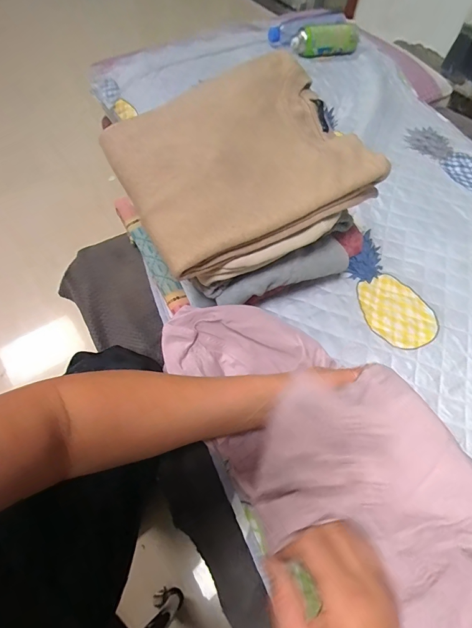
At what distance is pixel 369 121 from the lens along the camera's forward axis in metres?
0.86

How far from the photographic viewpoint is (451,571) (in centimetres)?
37.2

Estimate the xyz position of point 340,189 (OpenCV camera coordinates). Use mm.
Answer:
(131, -157, 435)

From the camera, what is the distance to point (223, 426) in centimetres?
36.6

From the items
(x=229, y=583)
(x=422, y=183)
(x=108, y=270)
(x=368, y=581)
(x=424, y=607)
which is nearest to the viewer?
(x=368, y=581)

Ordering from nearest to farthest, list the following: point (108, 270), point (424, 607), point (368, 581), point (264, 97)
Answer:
point (368, 581), point (424, 607), point (264, 97), point (108, 270)

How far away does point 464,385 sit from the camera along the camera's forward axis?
1.706 ft

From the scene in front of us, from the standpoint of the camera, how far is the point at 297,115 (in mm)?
482

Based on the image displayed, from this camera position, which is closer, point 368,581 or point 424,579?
point 368,581

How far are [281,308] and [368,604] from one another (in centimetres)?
40.5

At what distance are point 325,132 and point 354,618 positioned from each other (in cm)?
54.7

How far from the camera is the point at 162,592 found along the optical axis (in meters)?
0.69

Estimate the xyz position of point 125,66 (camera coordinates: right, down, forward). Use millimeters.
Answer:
(-364, -818, 1144)

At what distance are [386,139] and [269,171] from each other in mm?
549

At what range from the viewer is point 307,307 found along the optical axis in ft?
1.89

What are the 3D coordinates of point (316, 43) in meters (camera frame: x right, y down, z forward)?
(0.238, -0.806, 1.035)

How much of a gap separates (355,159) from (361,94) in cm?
68.9

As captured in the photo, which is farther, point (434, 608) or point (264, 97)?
point (264, 97)

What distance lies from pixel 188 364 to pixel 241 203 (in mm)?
216

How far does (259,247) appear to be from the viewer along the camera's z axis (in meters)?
0.44

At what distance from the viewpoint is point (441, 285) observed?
0.61 metres

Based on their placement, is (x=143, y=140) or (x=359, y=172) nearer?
(x=359, y=172)

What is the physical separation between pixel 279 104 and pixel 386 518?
50.7cm
